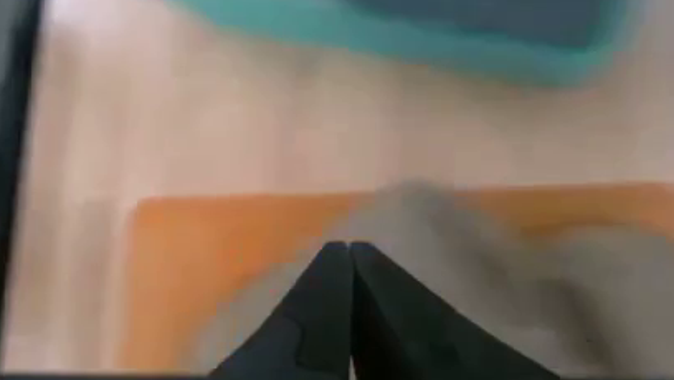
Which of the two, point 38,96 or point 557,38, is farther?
point 38,96

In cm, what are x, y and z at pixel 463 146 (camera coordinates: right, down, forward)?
(6.7, -2.4, 29.5)

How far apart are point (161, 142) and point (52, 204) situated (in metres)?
0.101

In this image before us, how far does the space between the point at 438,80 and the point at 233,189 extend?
138 millimetres

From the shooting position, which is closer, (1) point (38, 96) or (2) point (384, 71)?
(2) point (384, 71)

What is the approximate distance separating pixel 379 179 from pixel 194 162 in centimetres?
12.3

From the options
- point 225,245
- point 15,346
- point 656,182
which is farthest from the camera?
point 15,346

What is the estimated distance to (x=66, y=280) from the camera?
36.0cm

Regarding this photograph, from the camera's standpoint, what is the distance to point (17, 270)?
14.79 inches

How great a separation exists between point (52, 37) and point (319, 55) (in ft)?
0.750

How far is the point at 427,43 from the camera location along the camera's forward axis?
0.927ft

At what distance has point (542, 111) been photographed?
11.28 inches

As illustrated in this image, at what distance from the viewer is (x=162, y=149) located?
353 mm

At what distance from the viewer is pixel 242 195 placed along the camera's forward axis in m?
0.326

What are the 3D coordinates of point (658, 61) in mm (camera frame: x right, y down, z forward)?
(157, -63, 274)

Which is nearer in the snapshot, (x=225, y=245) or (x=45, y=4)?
(x=225, y=245)

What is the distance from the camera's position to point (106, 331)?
13.53 inches

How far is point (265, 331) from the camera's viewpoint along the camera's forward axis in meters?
0.068

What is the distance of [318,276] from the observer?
88mm

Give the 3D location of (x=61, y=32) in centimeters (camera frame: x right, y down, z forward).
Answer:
(-21.5, -12.4, 40.0)

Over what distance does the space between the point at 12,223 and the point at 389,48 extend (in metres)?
0.305

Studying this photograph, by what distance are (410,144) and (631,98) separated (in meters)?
0.110

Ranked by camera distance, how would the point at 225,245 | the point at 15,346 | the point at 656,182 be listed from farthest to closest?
the point at 15,346 → the point at 225,245 → the point at 656,182
